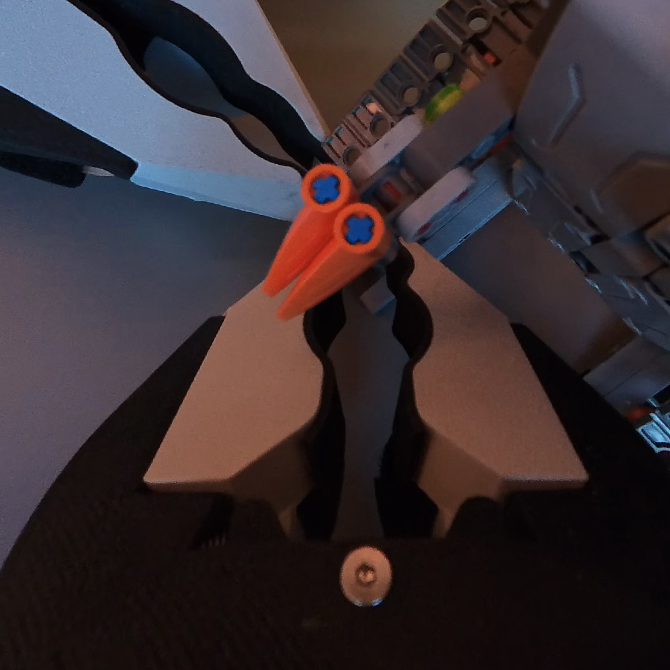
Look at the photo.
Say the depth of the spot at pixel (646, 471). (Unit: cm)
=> 6.5
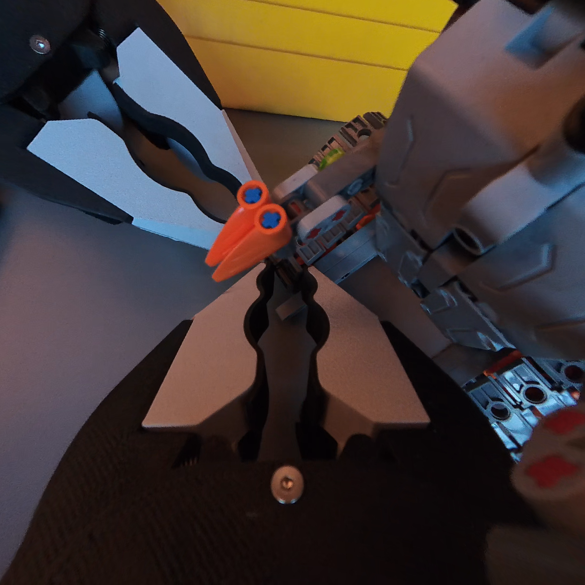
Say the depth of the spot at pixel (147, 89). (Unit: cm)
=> 11.7
